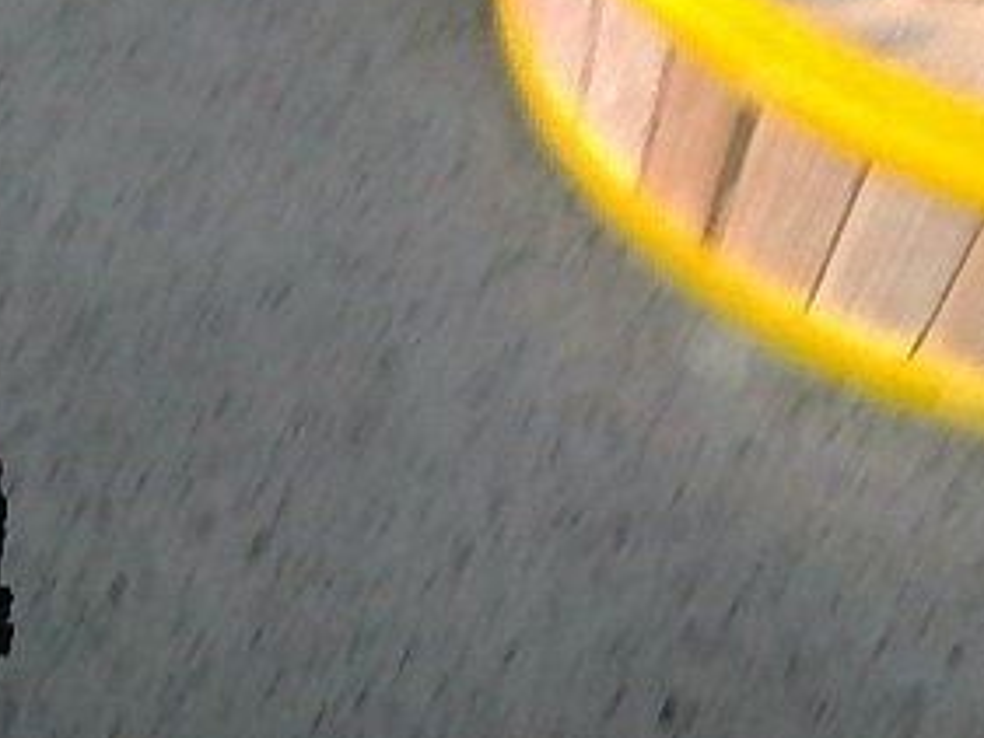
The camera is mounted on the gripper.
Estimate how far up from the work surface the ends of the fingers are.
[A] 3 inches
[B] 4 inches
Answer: [B] 4 inches
